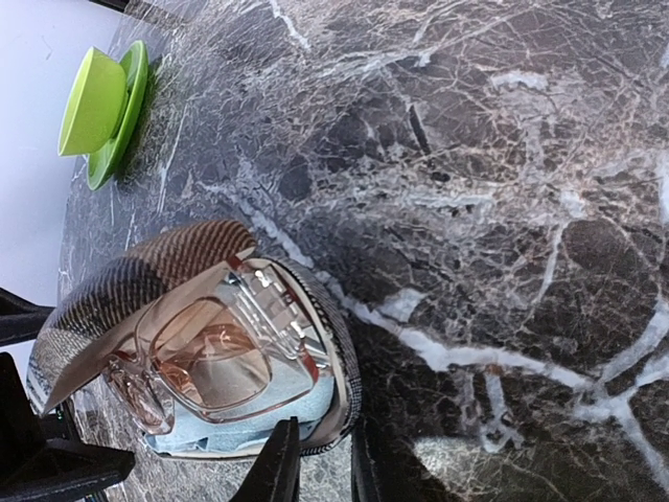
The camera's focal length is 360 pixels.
(1) Relative to the gripper, where exactly is the light blue cloth seen at [193, 434]: left/right, above/below, ahead/behind in m?
Solution: 0.041 meters left, 0.005 meters down and 0.000 meters forward in the gripper frame.
(2) I want to touch the green bowl seen at [98, 96]. How should I move, in my own frame in m?
Solution: 0.198 meters left, 0.102 meters up and 0.220 meters forward, gripper frame.
